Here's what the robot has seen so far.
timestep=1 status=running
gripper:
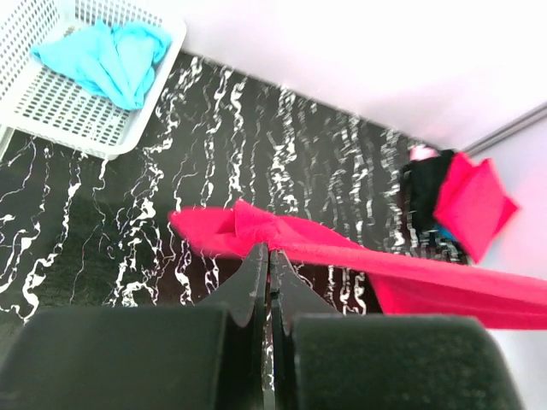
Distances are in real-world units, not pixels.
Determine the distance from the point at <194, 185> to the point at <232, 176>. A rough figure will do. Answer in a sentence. Measured in 3D, the distance from the point at <194, 185> to the point at <232, 176> is 3 inches.
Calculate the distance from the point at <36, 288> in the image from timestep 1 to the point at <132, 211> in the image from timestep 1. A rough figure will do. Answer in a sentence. Measured point to point, the point at <36, 288> in the image from timestep 1 and the point at <132, 211> in the image from timestep 1 are 7 inches apart.
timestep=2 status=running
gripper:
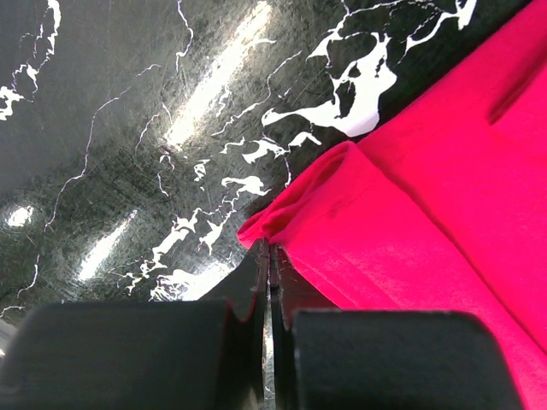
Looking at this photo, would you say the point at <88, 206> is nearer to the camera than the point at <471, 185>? No
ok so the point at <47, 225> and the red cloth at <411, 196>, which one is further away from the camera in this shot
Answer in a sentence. Between the point at <47, 225> and the red cloth at <411, 196>, the one lying at greater depth is the point at <47, 225>.
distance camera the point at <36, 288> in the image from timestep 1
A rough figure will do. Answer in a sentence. As far as I can tell, the point at <36, 288> in the image from timestep 1 is 19 inches from the camera.
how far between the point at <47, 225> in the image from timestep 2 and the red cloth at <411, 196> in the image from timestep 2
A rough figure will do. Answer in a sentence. The distance of the point at <47, 225> in the image from timestep 2 from the red cloth at <411, 196> in the image from timestep 2 is about 8 inches.
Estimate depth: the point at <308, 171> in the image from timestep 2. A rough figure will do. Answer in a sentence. The z-distance from the camera to the point at <308, 171> in the image from timestep 2 is 6 inches.
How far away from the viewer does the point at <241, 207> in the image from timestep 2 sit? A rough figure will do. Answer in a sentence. From the lens, the point at <241, 207> in the image from timestep 2 is about 7 inches away.
